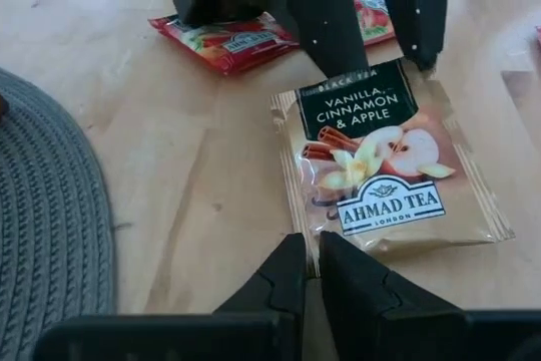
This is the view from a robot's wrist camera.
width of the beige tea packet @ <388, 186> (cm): 6
